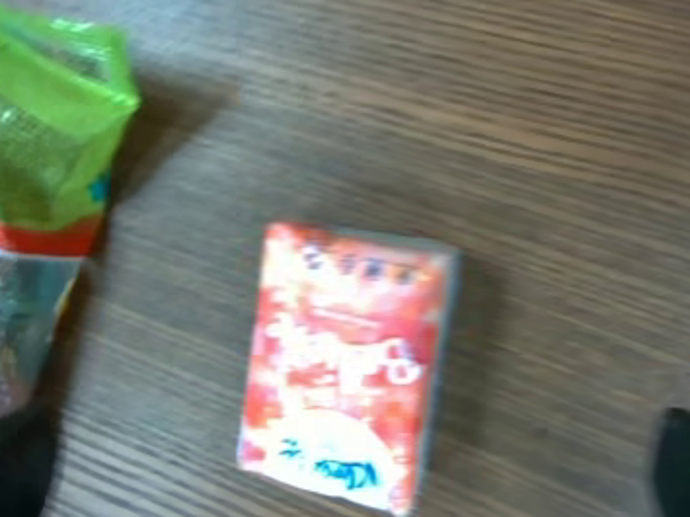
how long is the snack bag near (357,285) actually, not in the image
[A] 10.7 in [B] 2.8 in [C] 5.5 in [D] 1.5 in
B
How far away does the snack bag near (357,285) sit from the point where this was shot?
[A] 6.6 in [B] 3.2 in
A
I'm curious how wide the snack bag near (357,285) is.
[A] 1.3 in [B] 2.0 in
B
